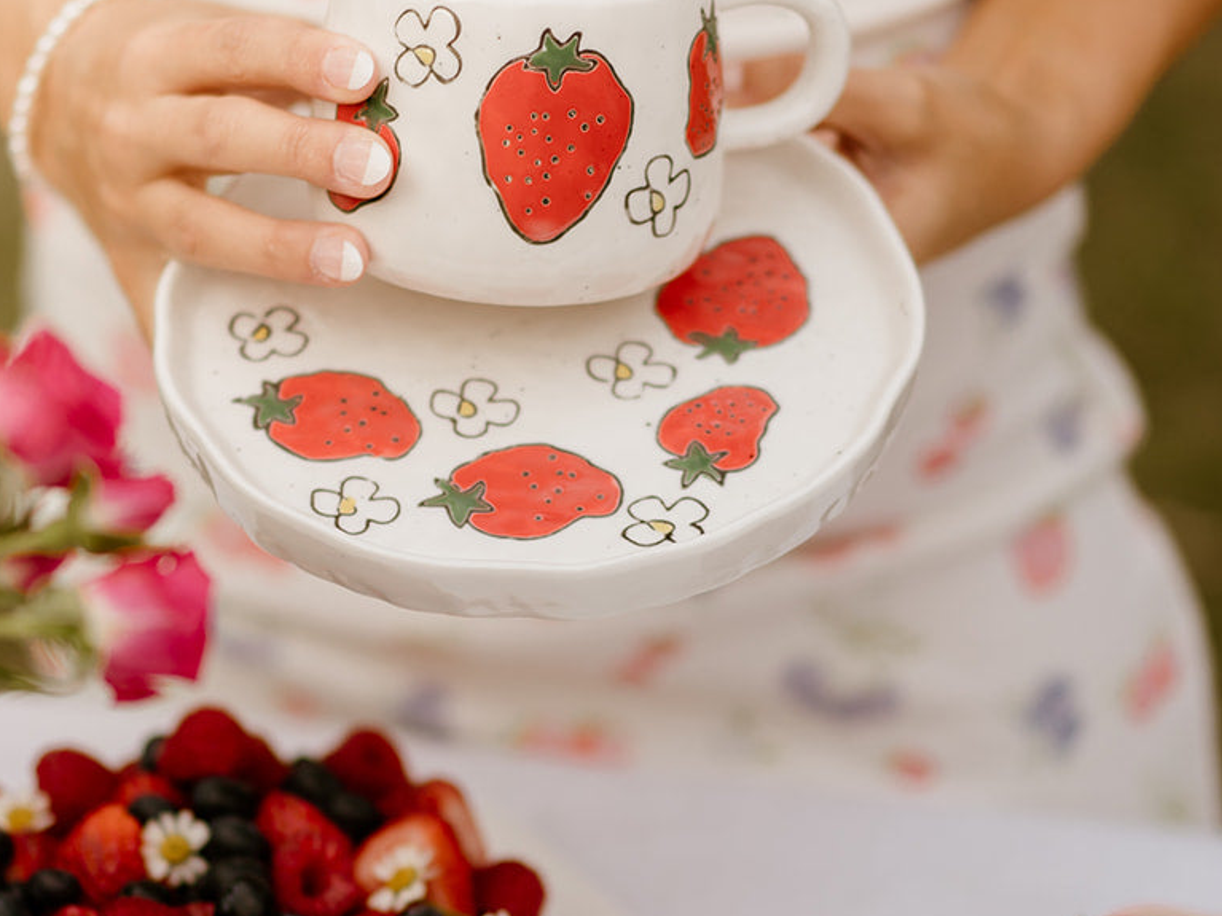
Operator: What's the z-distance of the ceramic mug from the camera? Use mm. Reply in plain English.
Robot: That's 623 mm.
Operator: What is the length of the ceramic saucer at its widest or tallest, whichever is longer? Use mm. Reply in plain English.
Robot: My estimate is 149 mm.
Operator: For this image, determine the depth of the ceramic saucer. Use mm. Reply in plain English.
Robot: It's about 669 mm away.
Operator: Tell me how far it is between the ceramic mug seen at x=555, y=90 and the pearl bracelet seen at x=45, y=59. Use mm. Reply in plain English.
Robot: I get 211 mm.
